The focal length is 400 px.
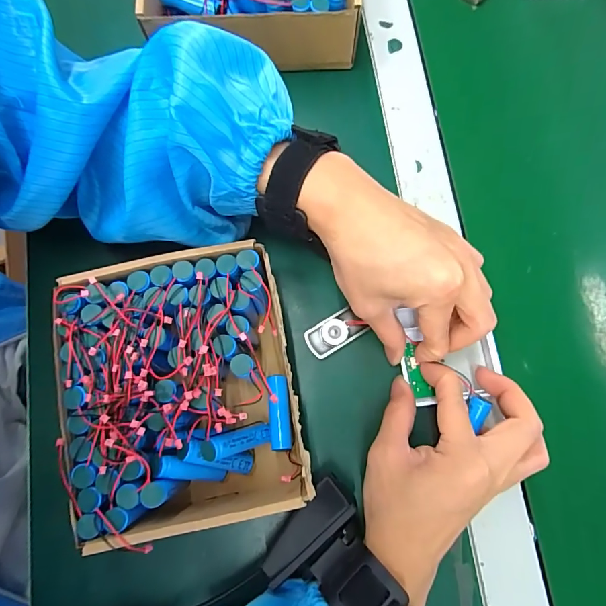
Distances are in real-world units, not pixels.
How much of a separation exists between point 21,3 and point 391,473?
35.0cm

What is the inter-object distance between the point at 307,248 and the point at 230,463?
0.164 meters

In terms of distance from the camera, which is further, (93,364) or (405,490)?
(93,364)

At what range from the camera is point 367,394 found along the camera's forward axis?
11.31 inches

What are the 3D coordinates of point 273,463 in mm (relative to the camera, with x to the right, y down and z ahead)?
(-21, 115, 276)

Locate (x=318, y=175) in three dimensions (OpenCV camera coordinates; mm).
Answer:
(9, -73, 235)

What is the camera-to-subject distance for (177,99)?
0.208 metres

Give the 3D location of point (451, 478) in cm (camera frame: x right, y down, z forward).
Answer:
(8.1, 9.5, 20.8)

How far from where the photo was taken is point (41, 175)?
0.811 feet

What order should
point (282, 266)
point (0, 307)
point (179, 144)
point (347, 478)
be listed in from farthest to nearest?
point (0, 307), point (282, 266), point (347, 478), point (179, 144)

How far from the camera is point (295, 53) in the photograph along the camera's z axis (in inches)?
13.38

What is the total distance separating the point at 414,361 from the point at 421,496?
0.313 feet

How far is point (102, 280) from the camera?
0.255 metres

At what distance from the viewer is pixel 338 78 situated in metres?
0.362

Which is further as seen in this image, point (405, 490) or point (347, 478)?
point (347, 478)

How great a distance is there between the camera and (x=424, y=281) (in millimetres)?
217

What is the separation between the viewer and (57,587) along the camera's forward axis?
0.853 feet

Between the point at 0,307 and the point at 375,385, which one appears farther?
the point at 0,307

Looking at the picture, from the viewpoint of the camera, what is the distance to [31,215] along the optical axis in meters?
0.263

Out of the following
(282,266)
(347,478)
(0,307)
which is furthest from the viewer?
(0,307)

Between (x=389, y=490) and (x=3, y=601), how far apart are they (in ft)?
1.242

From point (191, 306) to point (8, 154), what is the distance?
0.135 meters

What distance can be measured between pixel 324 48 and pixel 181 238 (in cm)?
20.0
